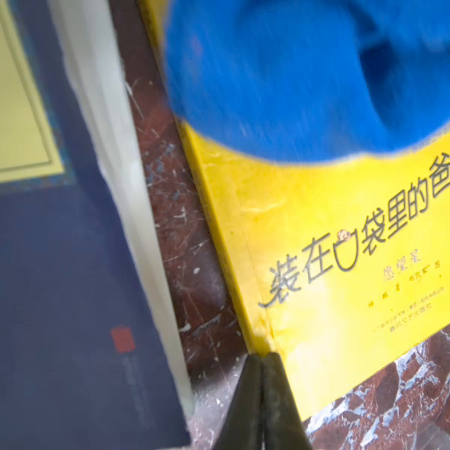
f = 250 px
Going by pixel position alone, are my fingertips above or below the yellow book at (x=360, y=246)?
Below.
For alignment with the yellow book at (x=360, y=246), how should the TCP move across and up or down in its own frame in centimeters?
Right by 4.2 cm; up by 3.1 cm.
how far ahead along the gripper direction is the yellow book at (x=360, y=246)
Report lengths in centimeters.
About 3.0 cm.
